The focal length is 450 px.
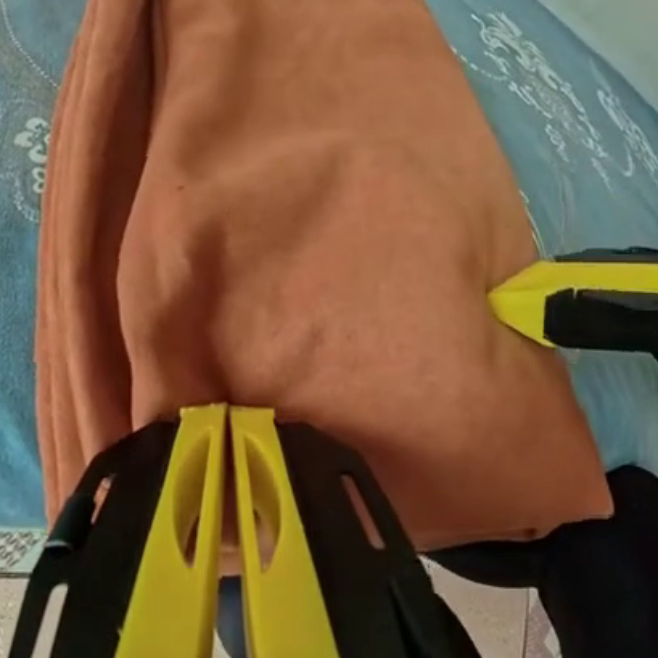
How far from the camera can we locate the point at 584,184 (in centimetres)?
59.2

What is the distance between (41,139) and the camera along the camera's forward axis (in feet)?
0.756

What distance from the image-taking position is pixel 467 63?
1.864ft

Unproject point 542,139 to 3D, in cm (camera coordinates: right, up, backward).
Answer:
(30.0, 26.7, -58.3)

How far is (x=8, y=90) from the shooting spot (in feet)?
0.765

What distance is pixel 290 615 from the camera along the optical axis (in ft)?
0.209

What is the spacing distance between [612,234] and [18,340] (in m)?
0.658

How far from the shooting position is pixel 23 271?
0.197 metres

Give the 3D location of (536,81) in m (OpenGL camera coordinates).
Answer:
(0.361, 0.424, -0.691)

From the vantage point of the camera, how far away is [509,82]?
0.617 meters

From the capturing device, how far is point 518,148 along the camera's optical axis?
516 millimetres

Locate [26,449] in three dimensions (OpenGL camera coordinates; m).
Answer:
(-0.139, -0.052, -0.171)

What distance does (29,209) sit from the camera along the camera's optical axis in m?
0.211

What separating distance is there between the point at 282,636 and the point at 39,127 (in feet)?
0.986
